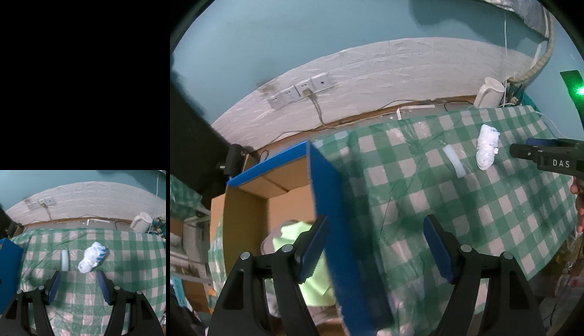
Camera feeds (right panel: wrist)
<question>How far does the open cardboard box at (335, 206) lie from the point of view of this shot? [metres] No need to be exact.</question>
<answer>0.22</answer>
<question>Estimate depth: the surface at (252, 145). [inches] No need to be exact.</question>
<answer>32</answer>
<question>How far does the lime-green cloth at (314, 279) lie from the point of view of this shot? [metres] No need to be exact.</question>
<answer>0.17</answer>
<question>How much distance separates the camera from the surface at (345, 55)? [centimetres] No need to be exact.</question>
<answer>50</answer>
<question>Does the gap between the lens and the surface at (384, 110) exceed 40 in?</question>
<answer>no</answer>
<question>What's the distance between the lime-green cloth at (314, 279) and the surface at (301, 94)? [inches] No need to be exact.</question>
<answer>29</answer>
